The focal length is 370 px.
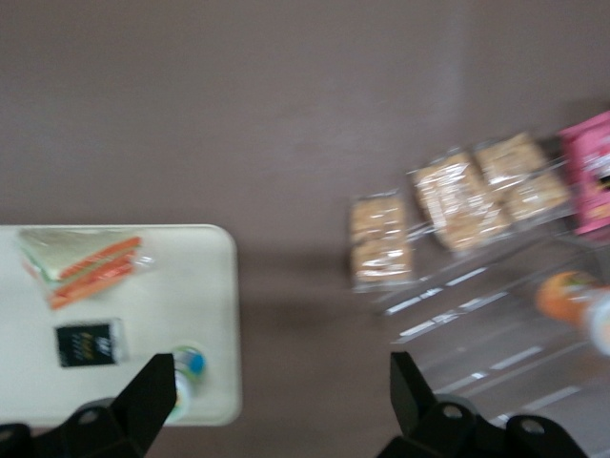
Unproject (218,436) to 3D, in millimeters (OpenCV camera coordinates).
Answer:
(-123, 280, 494)

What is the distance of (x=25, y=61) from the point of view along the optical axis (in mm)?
452

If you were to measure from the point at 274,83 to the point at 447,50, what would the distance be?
0.21 metres

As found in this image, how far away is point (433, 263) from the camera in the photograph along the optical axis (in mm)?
466

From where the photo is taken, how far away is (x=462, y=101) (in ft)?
1.47

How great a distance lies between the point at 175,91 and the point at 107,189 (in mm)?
152

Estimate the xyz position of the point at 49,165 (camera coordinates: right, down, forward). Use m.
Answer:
(-0.332, -0.082, 0.464)

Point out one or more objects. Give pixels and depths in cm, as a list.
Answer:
- gum (187, 380): 46.3 cm

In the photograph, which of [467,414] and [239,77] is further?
[239,77]

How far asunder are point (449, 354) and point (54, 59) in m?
0.62

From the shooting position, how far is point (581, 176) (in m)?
0.40

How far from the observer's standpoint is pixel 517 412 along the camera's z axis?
48.5cm

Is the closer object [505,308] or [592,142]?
[592,142]

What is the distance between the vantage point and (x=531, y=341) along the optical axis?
0.47 m

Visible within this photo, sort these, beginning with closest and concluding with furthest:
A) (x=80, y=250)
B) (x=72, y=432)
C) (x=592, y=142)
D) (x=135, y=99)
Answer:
1. (x=72, y=432)
2. (x=592, y=142)
3. (x=80, y=250)
4. (x=135, y=99)

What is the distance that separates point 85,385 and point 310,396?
0.30 m

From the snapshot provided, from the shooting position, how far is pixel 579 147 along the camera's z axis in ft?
1.28

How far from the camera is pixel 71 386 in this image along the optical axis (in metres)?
0.49
